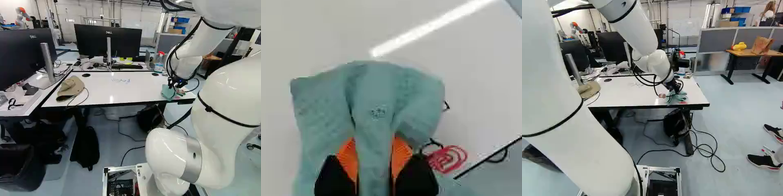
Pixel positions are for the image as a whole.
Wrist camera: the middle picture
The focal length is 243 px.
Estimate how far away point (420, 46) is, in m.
0.30
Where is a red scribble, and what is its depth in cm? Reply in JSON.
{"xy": [447, 159], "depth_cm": 25.9}
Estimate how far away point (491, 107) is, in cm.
27.4
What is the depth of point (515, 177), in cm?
100.0
